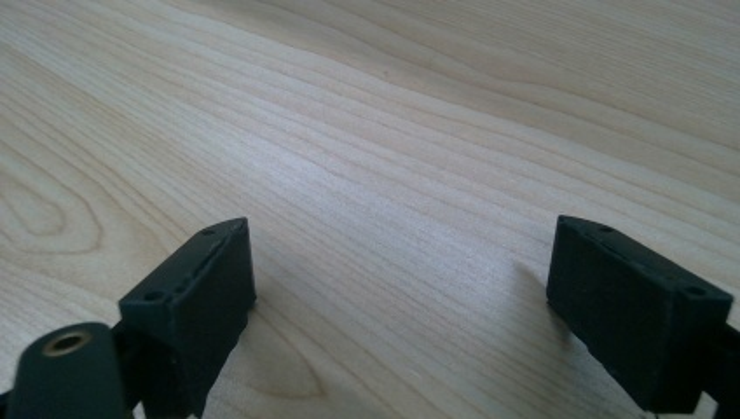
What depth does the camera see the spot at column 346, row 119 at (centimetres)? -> Its depth is about 13.3 centimetres.
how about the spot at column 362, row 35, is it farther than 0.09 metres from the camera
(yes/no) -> Yes.
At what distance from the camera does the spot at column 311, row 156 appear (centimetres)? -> Roughly 12.6 centimetres from the viewpoint.
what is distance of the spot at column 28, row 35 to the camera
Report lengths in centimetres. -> 15.4 centimetres or so.
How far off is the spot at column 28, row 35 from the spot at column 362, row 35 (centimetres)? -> Estimated: 13.6 centimetres.
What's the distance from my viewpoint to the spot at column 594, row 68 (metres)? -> Roughly 0.147 metres.
